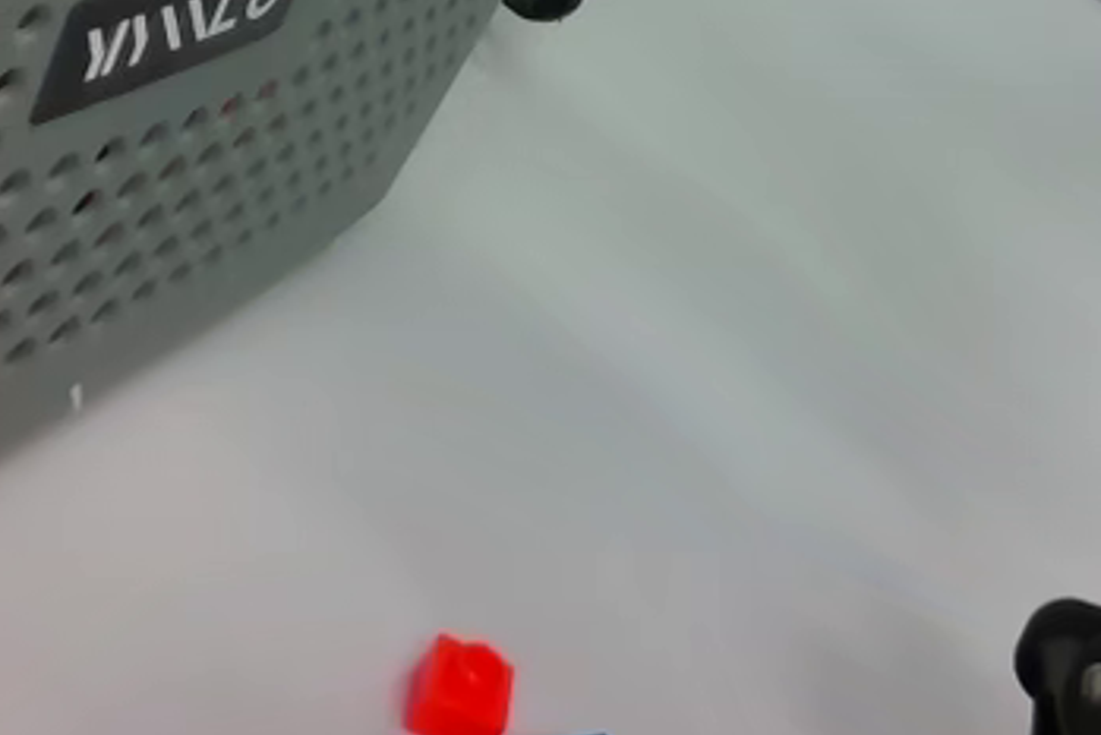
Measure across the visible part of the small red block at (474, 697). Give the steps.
Physical size: about 1.7 cm
Opposite edges: (411, 685), (510, 705)
Apparent size = sqrt((510 - 411)^2 + (705 - 685)^2) = 101 px
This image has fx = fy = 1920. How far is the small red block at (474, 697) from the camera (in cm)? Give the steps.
Depth = focal length * physical size / apparent size = 1920 * 1.7 / 101 = 32.3 cm
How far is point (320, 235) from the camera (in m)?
0.406
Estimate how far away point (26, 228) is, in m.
0.278
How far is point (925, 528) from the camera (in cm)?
46.0
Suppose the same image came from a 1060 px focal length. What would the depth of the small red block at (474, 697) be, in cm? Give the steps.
Depth = focal length * physical size / apparent size = 1060 * 1.7 / 101 = 17.8 cm
